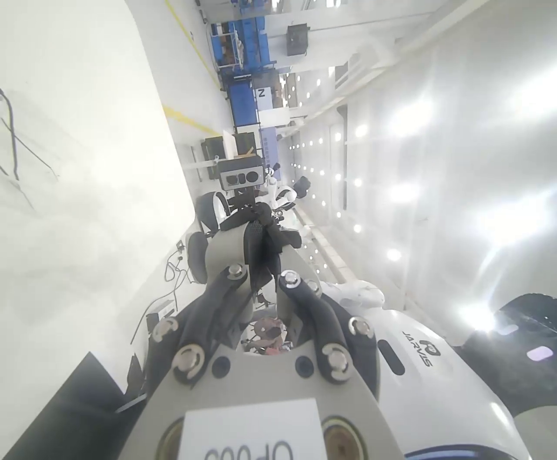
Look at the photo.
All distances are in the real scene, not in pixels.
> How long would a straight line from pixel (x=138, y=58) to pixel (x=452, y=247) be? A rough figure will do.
Around 198in.
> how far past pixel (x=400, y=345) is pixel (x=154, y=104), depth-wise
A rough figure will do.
Around 6in.
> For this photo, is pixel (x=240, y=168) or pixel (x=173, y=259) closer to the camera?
Pixel (x=240, y=168).
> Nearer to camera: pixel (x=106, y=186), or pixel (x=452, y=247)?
Pixel (x=106, y=186).
